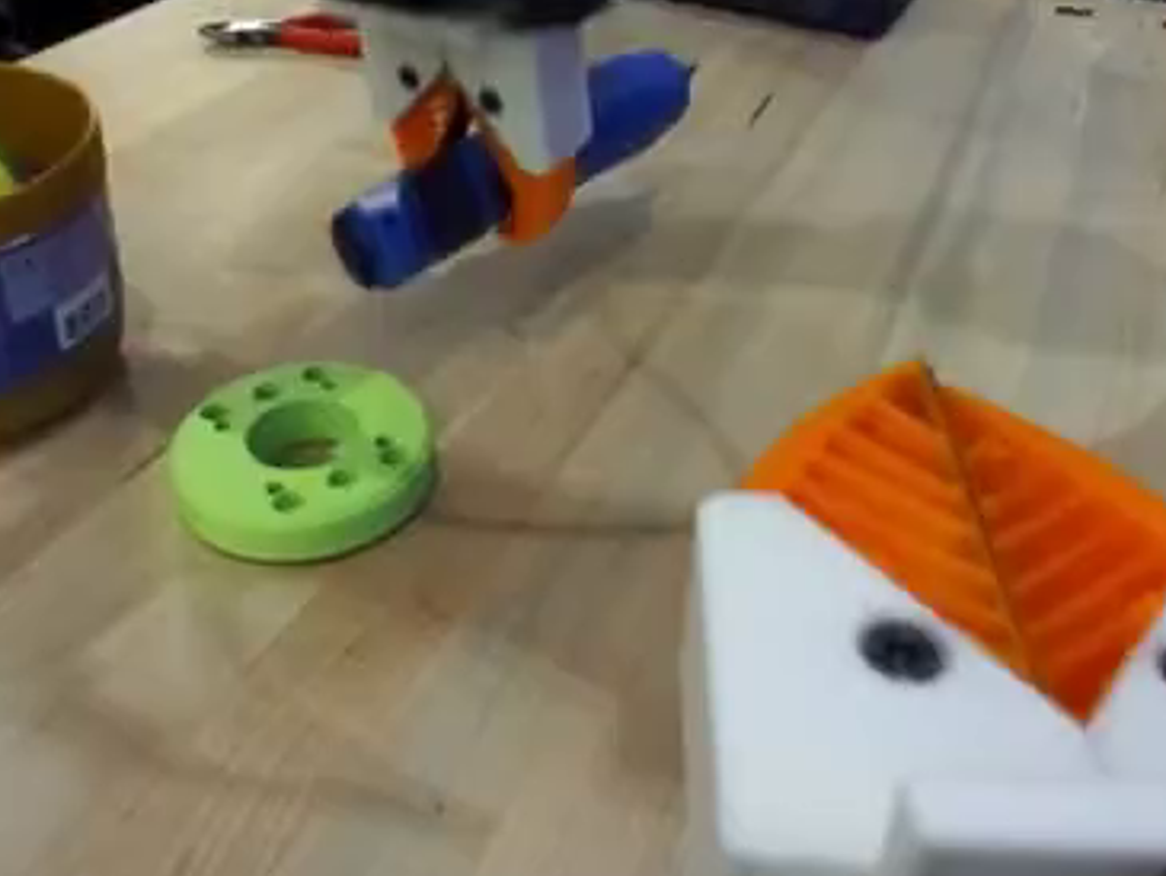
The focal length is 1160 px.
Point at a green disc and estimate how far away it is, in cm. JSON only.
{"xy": [301, 449], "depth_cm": 42.0}
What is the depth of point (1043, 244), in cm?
57.6
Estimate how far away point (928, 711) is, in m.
0.104
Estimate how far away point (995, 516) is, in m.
0.141
